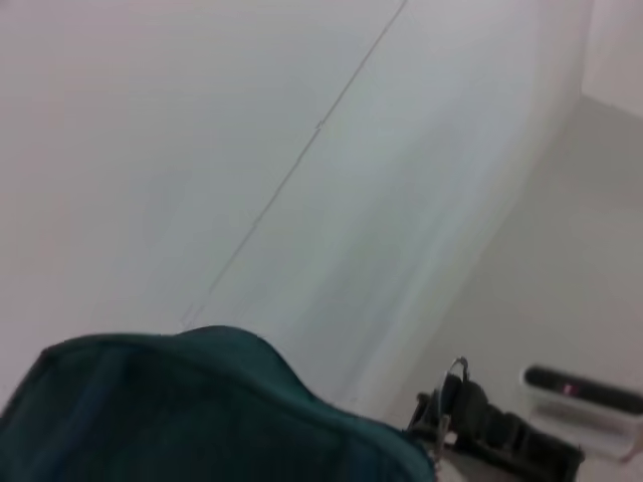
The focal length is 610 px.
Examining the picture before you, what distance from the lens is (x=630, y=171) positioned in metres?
1.519

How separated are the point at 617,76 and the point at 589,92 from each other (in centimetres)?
8.9

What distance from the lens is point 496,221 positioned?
1.512 meters

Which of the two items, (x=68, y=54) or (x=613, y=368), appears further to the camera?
(x=613, y=368)

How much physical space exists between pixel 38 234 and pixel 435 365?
119.8cm

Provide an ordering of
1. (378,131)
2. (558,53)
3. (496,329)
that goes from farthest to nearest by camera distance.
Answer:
(496,329) → (558,53) → (378,131)

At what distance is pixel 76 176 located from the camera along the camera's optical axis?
0.458m

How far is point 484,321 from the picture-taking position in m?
1.503

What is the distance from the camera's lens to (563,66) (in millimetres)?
1352

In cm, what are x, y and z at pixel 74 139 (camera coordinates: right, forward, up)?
(-17.2, 44.2, 7.5)

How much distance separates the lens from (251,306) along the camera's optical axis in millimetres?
757

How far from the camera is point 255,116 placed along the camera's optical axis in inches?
23.33

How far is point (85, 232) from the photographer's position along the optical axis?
49.0 centimetres

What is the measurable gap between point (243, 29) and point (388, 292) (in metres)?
0.695

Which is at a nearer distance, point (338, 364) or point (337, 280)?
point (337, 280)

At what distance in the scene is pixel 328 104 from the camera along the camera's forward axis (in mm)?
689

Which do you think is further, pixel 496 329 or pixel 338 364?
pixel 496 329

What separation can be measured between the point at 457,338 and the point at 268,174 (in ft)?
3.252

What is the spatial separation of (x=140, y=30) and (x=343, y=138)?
1.128ft

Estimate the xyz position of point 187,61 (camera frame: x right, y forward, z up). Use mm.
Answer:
(-102, 492, 146)

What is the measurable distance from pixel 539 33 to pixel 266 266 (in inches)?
28.85

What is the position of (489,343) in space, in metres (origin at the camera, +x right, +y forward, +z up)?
(0.422, 1.485, -0.243)

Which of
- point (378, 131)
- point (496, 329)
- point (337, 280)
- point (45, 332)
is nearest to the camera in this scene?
point (45, 332)
